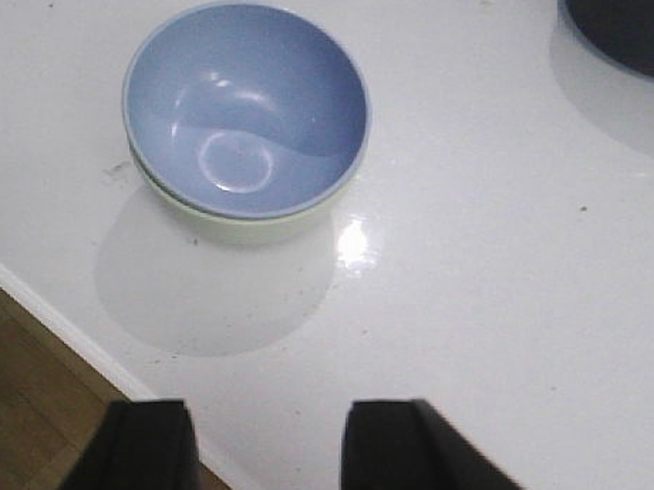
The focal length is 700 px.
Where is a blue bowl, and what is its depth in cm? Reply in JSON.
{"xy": [246, 104], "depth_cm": 43.5}
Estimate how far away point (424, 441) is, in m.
0.10
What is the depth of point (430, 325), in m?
0.40
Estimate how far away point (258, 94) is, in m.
0.43
